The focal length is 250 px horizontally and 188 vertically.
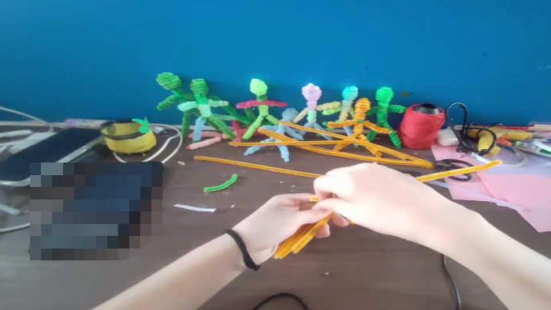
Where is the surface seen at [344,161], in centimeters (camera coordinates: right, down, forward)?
(11.5, 1.4, 40.1)

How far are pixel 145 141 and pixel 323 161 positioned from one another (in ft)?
0.910

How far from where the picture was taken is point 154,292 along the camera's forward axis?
7.88 inches

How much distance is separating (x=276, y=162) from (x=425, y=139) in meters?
0.258

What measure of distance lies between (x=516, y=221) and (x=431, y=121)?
0.218 meters

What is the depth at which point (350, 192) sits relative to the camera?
0.566ft

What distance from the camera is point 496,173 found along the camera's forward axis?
1.076ft

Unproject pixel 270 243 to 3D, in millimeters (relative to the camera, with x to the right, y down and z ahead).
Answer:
(-3, 101, 222)

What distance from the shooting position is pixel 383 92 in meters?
0.383

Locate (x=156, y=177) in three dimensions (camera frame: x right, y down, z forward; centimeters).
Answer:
(-16.1, 4.3, 40.4)

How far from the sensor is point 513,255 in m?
0.132

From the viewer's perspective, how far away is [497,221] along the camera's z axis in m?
0.266

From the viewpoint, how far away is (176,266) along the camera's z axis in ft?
0.684

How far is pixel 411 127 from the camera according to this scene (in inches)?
15.07

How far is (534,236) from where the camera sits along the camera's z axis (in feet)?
0.799
